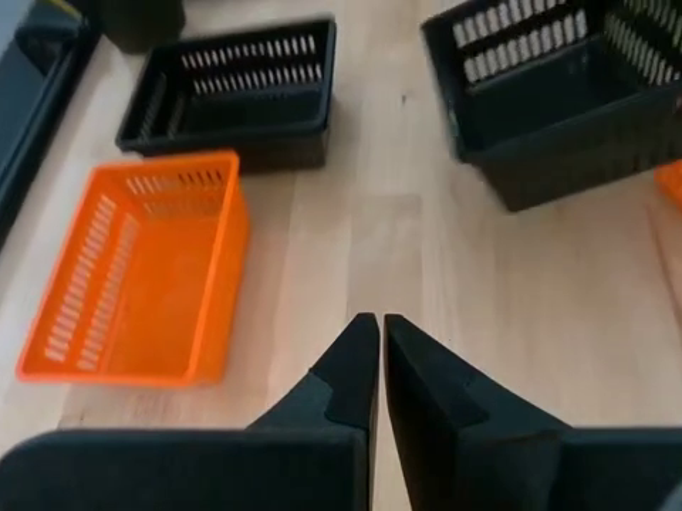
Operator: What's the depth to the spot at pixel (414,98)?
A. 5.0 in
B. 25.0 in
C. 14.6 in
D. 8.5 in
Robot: C.
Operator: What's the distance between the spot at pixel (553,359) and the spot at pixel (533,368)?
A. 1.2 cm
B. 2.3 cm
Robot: A.
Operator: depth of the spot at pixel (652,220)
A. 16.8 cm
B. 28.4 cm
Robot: B.
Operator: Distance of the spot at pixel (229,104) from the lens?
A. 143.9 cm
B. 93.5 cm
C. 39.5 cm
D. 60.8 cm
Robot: C.
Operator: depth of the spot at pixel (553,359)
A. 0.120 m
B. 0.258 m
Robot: B.
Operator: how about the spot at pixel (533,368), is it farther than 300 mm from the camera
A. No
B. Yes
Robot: A.
